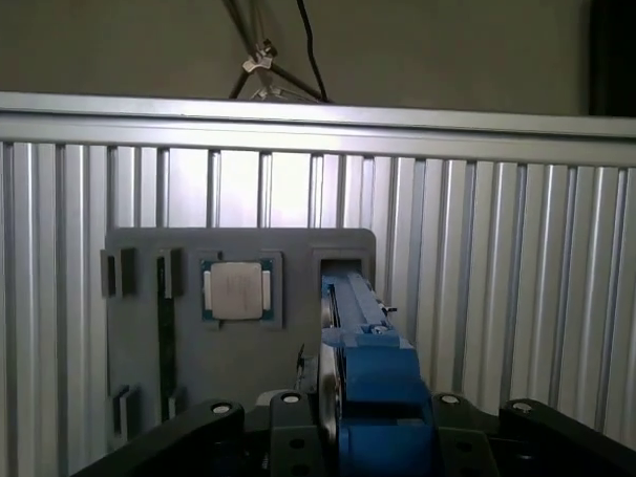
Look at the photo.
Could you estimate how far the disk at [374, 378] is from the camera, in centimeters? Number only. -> 9.9
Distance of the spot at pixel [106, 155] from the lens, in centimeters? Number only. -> 31.8
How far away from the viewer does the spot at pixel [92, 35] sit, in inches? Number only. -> 42.9
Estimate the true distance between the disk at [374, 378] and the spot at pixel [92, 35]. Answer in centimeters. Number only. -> 129.7
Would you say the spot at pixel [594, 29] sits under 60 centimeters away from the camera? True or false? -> False
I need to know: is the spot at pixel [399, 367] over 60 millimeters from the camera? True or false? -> True
